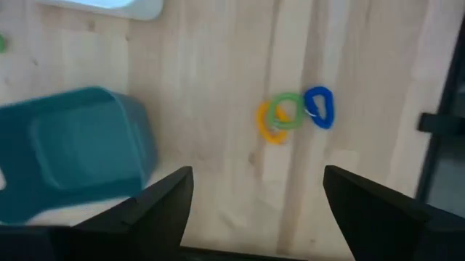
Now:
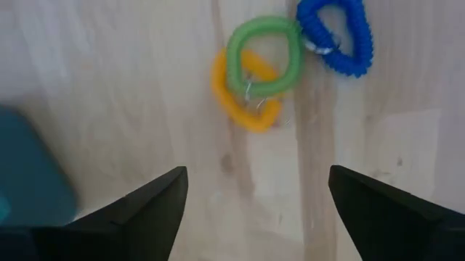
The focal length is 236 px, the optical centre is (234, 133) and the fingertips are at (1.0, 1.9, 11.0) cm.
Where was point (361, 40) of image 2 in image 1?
[329, 114]
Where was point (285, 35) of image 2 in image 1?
[296, 103]
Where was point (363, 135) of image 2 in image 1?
[322, 157]
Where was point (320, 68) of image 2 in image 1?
[309, 122]
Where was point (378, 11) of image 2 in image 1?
[339, 103]
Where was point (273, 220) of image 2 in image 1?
[268, 195]
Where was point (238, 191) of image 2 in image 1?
[254, 176]
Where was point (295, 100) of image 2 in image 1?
[294, 133]
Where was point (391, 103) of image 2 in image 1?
[339, 144]
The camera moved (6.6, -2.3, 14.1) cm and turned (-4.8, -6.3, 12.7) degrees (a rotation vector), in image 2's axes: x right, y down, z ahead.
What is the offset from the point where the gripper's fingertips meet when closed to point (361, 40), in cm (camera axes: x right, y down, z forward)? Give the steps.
Same point in image 1: (329, 114)
Lens distortion: small
Corrected for the turn = (329, 114) rotated by (4.8, 6.3, -12.7) degrees = (353, 68)
Parallax in y = 68 - 40 = 28 px
Pixels from centre = 68 - 133 = -65 px
Depth = (focal length · move down - pixels from centre · move ahead) / parallax = (236 · (-2.3) - (-65) · 14.1) / 28 = (-542.8 - (-916.5)) / 28 = 373.7 / 28 = 13.3 cm
Right of the camera = (x - centre x) · depth / focal length = (361 - 234) · 13.3 / 236 = 7.2 cm
Down from the camera = (y - centre y) · depth / focal length = (40 - 133) · 13.3 / 236 = -5.2 cm
Offset = (right, down, depth) - fingertips = (7.2, -5.2, 13.3) - (1.0, 1.9, 11.0) = (6.2, -7.1, 2.3) cm
Would the fingertips close on that exact spot? no
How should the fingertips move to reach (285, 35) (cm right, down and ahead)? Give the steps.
Same point in image 1: (296, 103)
Lens distortion: small
Corrected for the turn = (296, 103) rotated by (4.8, 6.3, -12.7) degrees = (315, 65)
Parallax in x = 315 - 285 = 30 px
Pixels from centre = 315 - 234 = 81 px
Depth = (focal length · move right - pixels from centre · move ahead) / parallax = (236 · 6.6 - 81 · 14.1) / 30 = (1557.6 - 1142.1) / 30 = 415.5 / 30 = 13.8 cm
Right of the camera = (x - centre x) · depth / focal length = (285 - 234) · 13.8 / 236 = 3.0 cm
Down from the camera = (y - centre y) · depth / focal length = (35 - 133) · 13.8 / 236 = -5.7 cm
Offset = (right, down, depth) - fingertips = (3.0, -5.7, 13.8) - (1.0, 1.9, 11.0) = (2.0, -7.6, 2.8) cm
Would the fingertips close on that exact spot? no
